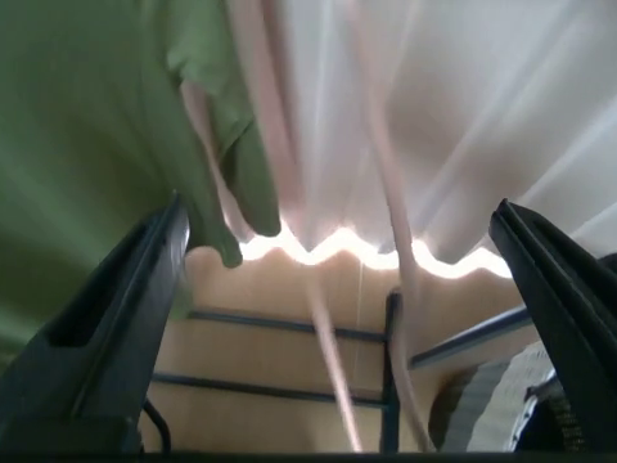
Of the two, the point at <491, 425> and the point at <365, 336>, the farther is the point at <365, 336>.
A string stretched from the point at <365, 336> to the point at <364, 399> would measure 14.3 centimetres.
From the point at <491, 425> to the point at <440, 374> it is 36.4 centimetres.
